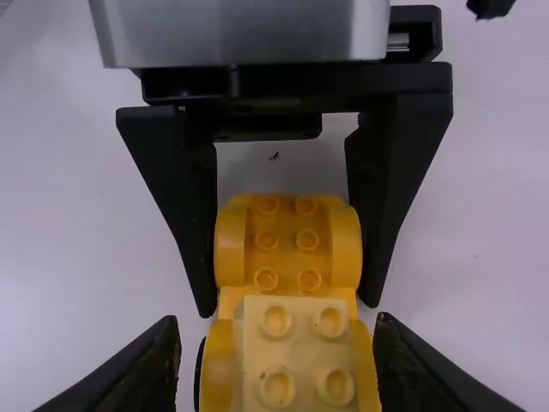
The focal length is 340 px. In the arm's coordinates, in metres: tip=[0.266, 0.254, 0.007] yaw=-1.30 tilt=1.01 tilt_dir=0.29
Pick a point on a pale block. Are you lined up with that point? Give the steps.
Pale block: at (297, 351)
Spot straight below the gripper: (278, 333)
Error right in the image ≈ 0.005 m
Error up in the image ≈ -0.005 m
Image right, in the arm's axes = (cos(yaw), sin(yaw)) = (cos(-1.30), sin(-1.30)) = (0.267, -0.964)
Image up, in the arm's axes = (-sin(yaw), cos(yaw)) = (0.964, 0.267)
Move = error right · image right + error up · image up = 0.005 · (0.267, -0.964) + (-0.005) · (0.964, 0.267) = (-0.003, -0.006) m
Goal = tip + move = (0.266, 0.254) + (-0.003, -0.006) = (0.263, 0.248) m
Length of the move = √((-0.003)² + (-0.006)²) = 0.007 m
Lined up (within 0.02 m)? 0.007 < 0.02, so yes
